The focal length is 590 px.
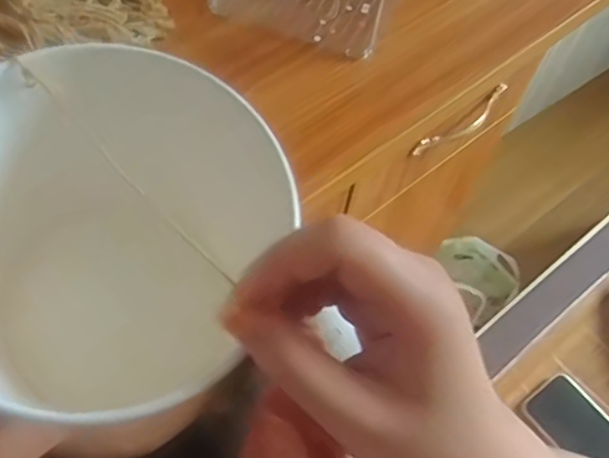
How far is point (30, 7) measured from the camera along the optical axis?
1.313ft

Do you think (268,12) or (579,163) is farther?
(579,163)

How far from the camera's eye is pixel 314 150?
503 millimetres

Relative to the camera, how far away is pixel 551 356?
74.5cm

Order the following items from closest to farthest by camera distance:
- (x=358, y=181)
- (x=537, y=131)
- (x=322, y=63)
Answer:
1. (x=322, y=63)
2. (x=358, y=181)
3. (x=537, y=131)

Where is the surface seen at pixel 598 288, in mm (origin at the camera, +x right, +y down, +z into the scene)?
(361, 74, 779)

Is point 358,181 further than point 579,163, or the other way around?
point 579,163

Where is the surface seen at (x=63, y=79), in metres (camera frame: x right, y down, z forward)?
(-0.112, -0.069, 0.265)

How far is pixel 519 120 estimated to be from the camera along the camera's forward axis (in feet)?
5.63

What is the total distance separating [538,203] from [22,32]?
1.68m

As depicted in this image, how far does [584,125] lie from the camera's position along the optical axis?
1.68m

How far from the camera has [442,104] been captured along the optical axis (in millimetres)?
555

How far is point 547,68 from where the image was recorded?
157.1cm

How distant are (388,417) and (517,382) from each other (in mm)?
571

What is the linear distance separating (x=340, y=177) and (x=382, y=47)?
0.389ft

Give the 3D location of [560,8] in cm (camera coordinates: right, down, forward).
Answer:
(24.8, -21.6, 61.2)

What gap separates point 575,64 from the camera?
154.6cm

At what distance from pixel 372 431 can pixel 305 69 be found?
0.34 meters

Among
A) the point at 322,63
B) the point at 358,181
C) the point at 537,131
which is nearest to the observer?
the point at 322,63

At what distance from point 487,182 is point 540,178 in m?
0.14

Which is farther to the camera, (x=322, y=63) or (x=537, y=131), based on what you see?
(x=537, y=131)

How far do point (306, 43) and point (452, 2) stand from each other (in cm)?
24.1

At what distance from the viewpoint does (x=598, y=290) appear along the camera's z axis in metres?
0.78
